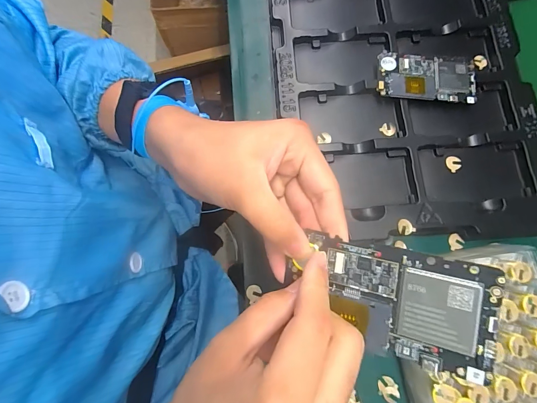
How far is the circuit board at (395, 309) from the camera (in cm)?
19.7
